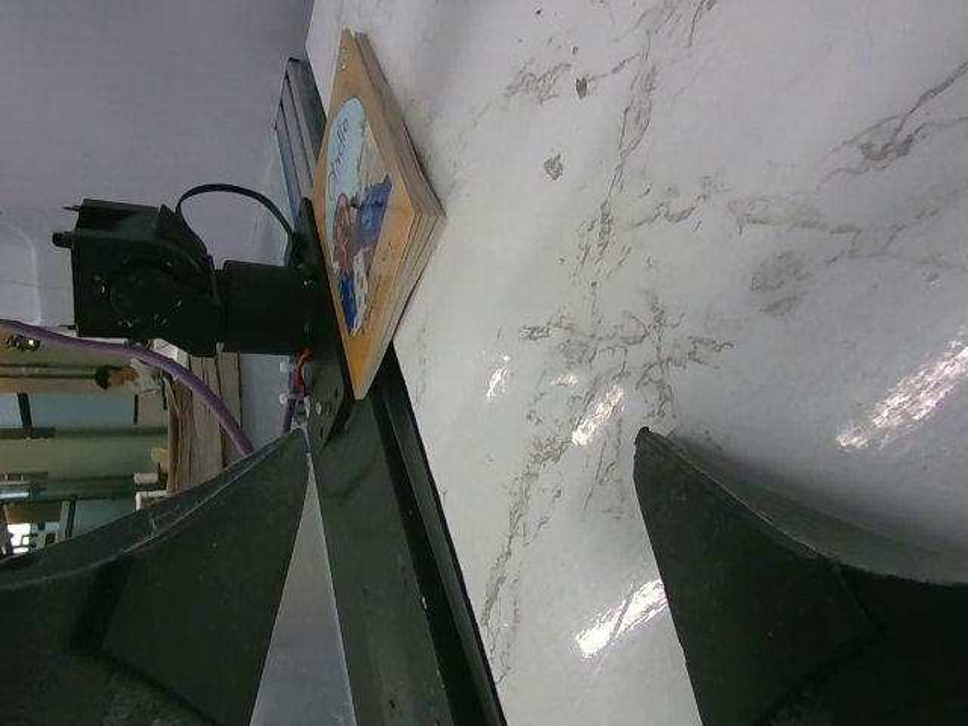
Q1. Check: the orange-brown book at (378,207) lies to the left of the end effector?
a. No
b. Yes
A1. b.

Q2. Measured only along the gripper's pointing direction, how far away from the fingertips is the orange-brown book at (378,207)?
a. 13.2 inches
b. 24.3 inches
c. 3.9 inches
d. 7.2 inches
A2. d.

